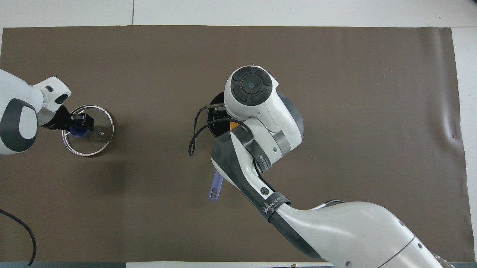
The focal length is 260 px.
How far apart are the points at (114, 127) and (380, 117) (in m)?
0.890
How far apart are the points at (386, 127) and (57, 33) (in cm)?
118.7
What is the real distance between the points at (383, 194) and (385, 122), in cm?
24.1
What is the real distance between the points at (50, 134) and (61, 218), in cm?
28.0
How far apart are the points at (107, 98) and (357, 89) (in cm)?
85.8
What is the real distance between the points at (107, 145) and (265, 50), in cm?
62.4
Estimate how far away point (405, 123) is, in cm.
85.3
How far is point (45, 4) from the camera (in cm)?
92.1
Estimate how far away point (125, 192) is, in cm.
83.0
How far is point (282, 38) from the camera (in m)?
0.889
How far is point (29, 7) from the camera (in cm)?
91.9
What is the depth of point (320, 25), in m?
0.901
